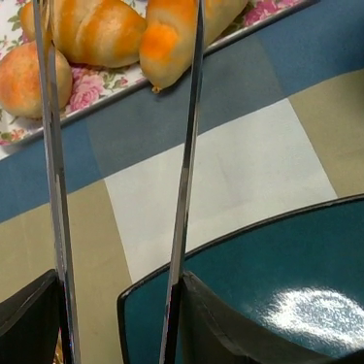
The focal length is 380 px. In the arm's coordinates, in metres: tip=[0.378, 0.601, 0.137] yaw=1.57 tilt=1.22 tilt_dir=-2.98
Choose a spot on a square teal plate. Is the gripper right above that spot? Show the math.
Square teal plate: at (292, 280)
Where the gripper would land: (189, 309)
Offset right in the picture ≈ 0.062 m
Offset up in the picture ≈ 0.012 m
Picture right, in the arm's axes = (cos(yaw), sin(yaw)) = (cos(1.57), sin(1.57)) = (0.001, 1.000)
Picture up, in the arm's axes = (-sin(yaw), cos(yaw)) = (-1.000, 0.001)
Move = offset right × picture right + offset up × picture up = 0.062 × (0.001, 1.000) + 0.012 × (-1.000, 0.001) = (-0.012, 0.062) m
New position = tip + move = (0.378, 0.601) + (-0.012, 0.062) = (0.366, 0.663) m
Length of the move = √((-0.012)² + 0.062²) = 0.063 m
Lined up (within 0.02 m)? 0.063 ≥ 0.02, so no
